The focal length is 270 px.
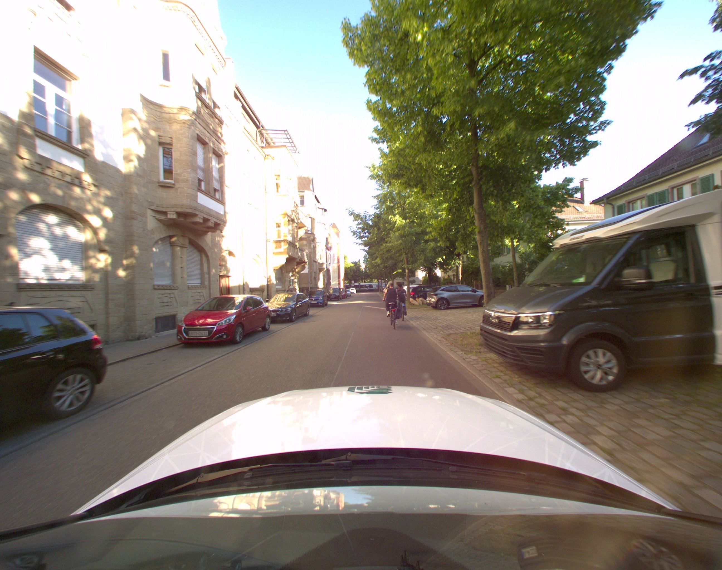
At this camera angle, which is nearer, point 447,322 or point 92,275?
point 92,275

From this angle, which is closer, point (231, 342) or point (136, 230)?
point (231, 342)

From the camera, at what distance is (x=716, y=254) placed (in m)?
3.55

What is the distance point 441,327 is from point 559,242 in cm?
538

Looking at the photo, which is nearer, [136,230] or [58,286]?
[58,286]

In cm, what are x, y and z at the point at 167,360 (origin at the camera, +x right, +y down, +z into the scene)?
(-487, 185, 662)

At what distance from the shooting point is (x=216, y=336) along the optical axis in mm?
7632

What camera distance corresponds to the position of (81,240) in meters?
7.58

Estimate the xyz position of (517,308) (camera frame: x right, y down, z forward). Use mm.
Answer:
(2330, 381, 4146)

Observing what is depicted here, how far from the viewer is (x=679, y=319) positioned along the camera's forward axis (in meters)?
3.61

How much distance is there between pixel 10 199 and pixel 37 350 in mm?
5316

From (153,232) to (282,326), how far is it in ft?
19.8

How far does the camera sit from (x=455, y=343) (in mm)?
6844

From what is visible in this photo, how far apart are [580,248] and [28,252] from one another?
11721mm

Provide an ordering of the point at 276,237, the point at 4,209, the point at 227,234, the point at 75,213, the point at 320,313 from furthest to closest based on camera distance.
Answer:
the point at 276,237 > the point at 320,313 > the point at 227,234 > the point at 75,213 > the point at 4,209

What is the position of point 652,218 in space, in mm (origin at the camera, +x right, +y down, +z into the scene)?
(3953, -885, 3724)

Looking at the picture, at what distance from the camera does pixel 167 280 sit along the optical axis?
10.3 meters

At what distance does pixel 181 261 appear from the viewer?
432 inches

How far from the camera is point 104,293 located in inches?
313

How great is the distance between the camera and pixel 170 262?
10527 mm

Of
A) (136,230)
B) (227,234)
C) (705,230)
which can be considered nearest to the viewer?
(705,230)

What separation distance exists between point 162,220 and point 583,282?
1209cm

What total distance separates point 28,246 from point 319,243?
34352mm
